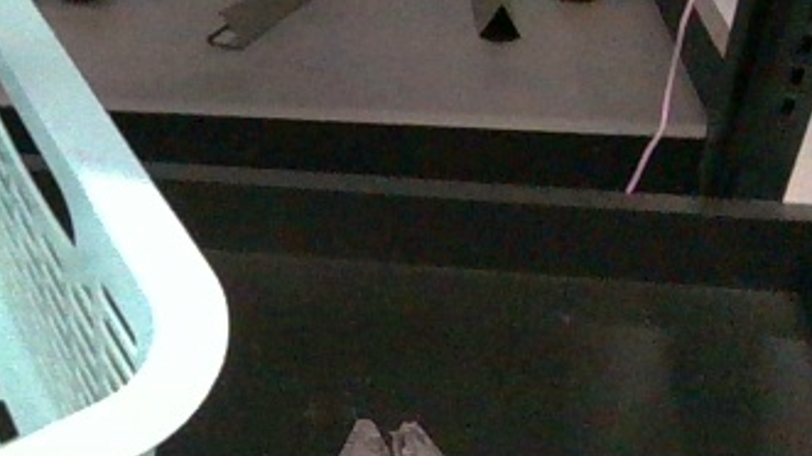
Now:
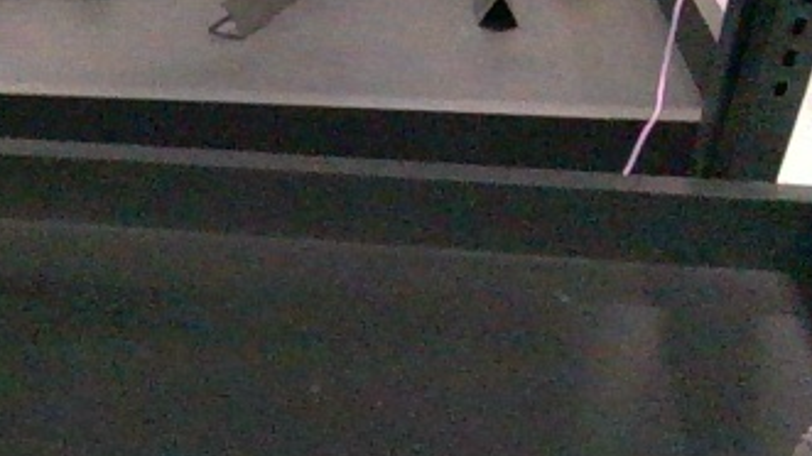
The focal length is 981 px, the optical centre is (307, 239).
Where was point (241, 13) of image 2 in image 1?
[240, 23]
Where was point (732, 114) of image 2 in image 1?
[738, 134]
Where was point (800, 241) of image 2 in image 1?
[808, 262]
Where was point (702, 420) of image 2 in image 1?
[708, 447]
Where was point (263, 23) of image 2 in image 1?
[262, 33]
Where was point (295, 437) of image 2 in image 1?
out of view
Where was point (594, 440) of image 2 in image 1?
out of view
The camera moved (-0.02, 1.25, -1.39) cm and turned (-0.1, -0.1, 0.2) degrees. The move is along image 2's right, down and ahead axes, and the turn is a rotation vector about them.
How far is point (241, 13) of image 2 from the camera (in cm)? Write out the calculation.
In image 1: (240, 23)
Lens distortion: small
With the camera's turn undone = (240, 23) rotated by (0.1, 0.1, -0.2) degrees = (241, 21)
Disparity in y = 21 - 13 = 8 px, too small to triangulate
Depth ≈ 120.7 cm
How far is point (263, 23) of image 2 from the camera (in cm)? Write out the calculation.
In image 1: (262, 33)
Lens distortion: small
With the camera's turn undone = (262, 33) rotated by (0.1, 0.1, -0.2) degrees = (263, 31)
Disparity in y = 31 - 23 = 8 px, too small to triangulate
Depth ≈ 121.1 cm
